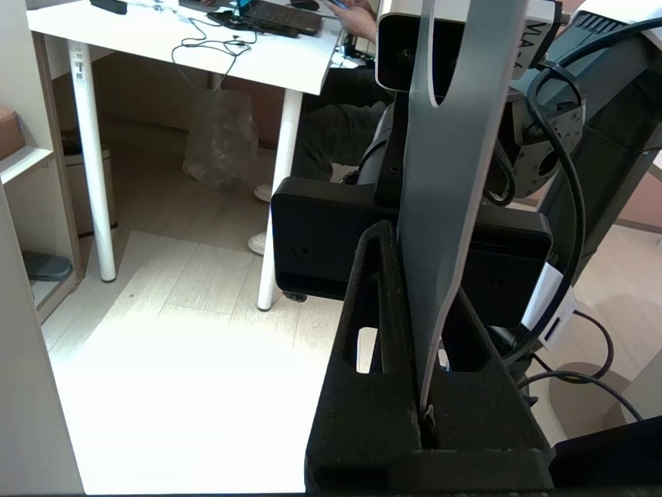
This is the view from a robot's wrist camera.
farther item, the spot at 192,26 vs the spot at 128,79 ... The spot at 128,79.
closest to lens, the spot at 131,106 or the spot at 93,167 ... The spot at 93,167.
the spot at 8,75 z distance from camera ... 102.2 centimetres.
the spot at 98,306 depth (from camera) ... 131.4 centimetres.
